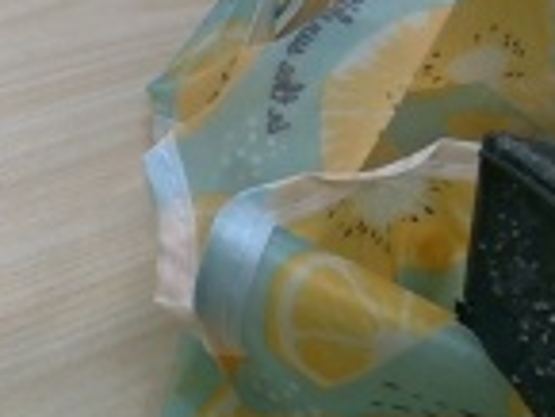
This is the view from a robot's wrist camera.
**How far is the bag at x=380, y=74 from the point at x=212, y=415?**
around 6.9 cm

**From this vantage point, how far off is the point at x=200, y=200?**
around 15.4 cm

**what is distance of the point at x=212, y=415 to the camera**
around 15.7 cm

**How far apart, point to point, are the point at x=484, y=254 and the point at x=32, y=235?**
around 11.8 cm

